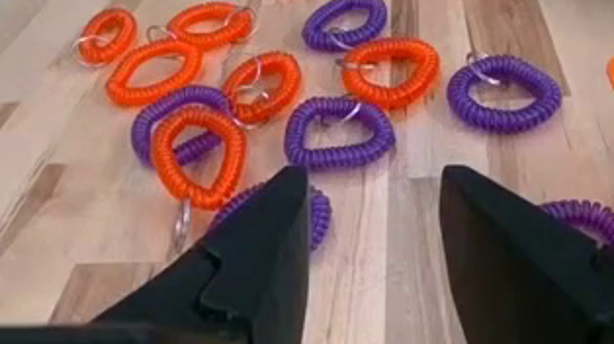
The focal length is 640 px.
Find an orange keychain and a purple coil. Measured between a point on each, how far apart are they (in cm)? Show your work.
Orange keychain: pixel (388, 49), depth ~ 35.0 cm
Purple coil: pixel (505, 69), depth ~ 32.3 cm
Offset across the image ~ 5.8 cm
Depth offset = 35.0 - 32.3 = 2.7 cm
Distance = sqrt(offset across the image**2 + depth offset**2) = sqrt(5.8**2 + 2.7**2) = 6.4 cm
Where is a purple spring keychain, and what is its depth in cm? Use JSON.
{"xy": [333, 40], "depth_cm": 37.2}
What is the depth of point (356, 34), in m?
0.373
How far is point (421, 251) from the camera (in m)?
0.249
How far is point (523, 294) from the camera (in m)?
0.072
